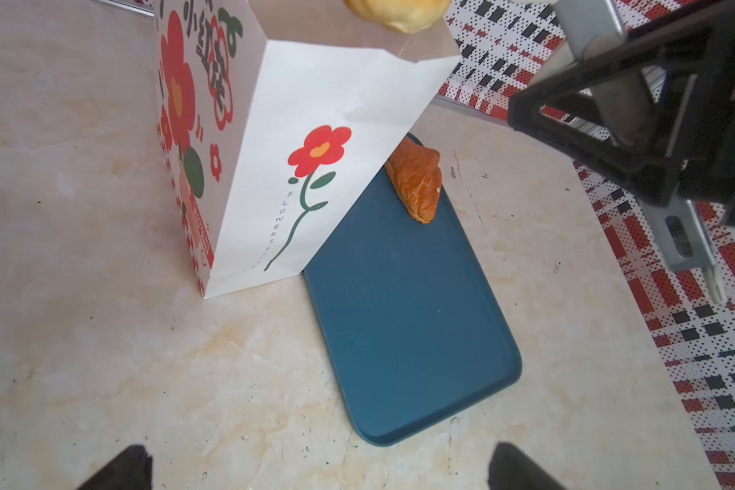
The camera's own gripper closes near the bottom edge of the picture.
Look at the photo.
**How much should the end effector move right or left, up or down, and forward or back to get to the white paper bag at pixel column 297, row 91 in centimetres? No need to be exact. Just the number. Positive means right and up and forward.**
-1, 8, 11

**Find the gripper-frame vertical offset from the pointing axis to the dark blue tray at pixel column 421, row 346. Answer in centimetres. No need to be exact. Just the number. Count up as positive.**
-18

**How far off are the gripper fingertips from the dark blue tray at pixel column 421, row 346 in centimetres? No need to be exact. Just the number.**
35

